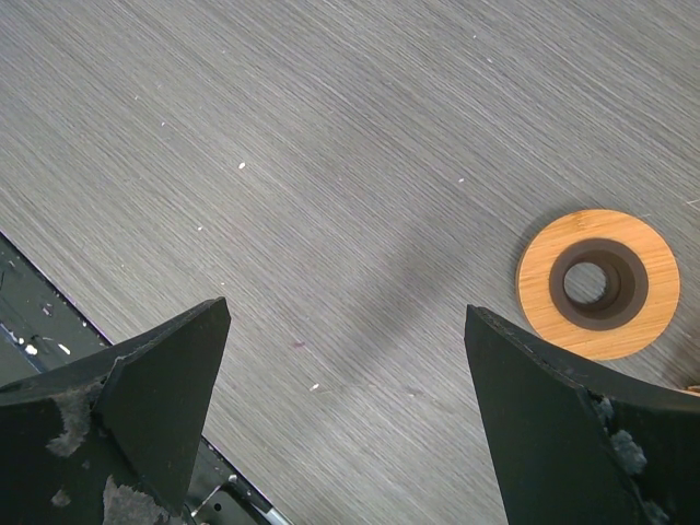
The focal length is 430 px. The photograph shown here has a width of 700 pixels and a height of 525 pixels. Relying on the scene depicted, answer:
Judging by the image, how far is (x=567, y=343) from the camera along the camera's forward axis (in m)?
0.28

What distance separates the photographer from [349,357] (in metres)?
0.33

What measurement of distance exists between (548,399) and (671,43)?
1.085 feet

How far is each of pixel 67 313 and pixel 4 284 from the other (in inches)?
2.68

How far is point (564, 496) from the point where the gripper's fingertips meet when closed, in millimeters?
85

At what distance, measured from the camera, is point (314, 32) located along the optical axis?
337 mm

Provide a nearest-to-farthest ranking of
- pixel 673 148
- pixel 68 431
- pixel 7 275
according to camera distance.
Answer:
pixel 68 431
pixel 673 148
pixel 7 275

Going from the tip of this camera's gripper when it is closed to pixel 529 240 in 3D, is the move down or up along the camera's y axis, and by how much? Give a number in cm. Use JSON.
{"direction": "up", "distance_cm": 3.4}

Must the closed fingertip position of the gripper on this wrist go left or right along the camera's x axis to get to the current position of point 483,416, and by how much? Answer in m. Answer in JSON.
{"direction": "right", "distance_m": 0.043}

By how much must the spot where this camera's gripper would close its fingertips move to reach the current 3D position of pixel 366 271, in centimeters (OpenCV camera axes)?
(1.4, -1.1, 18.0)

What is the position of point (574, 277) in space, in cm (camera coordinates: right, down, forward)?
(16.0, 1.1, 30.5)

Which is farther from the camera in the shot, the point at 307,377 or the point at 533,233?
the point at 307,377

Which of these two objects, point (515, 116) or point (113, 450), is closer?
point (113, 450)

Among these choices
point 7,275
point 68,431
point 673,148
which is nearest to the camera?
point 68,431

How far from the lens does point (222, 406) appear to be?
347 millimetres

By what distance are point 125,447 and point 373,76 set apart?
0.31 m

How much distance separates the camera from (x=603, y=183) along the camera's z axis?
0.30 metres

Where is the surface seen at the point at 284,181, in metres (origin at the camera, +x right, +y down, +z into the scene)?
(-0.053, -0.064, 0.340)

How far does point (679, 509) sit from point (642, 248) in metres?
0.26

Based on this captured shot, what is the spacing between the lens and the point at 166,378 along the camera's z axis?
0.10 m

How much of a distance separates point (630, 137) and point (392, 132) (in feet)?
0.55

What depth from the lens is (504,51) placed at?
12.35 inches

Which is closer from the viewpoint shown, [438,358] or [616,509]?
[616,509]

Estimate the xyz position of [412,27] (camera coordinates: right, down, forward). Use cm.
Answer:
(4.7, -17.9, 32.5)

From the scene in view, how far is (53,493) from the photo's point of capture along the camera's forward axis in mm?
67

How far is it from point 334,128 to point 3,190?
30.6 cm

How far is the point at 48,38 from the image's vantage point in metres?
0.38
